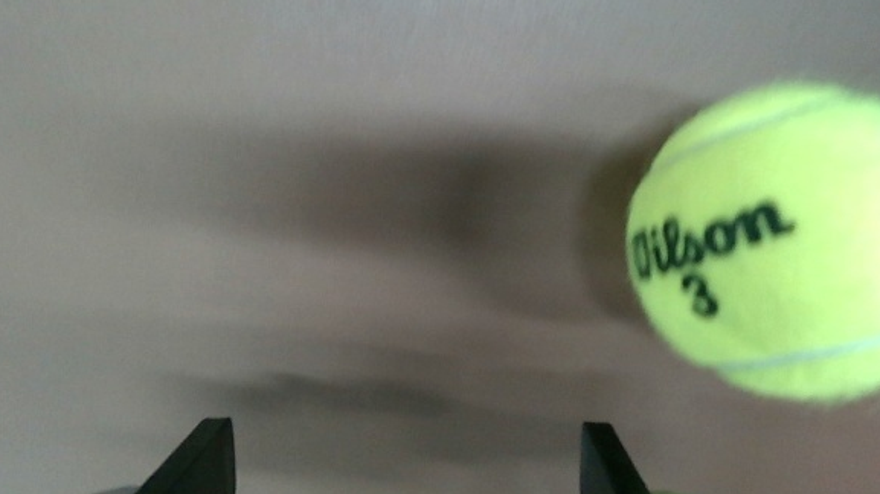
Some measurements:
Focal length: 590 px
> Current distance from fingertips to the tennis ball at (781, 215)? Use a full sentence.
The gap from the gripper tips to the tennis ball at (781, 215) is around 110 mm.
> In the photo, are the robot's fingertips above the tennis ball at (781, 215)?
No.
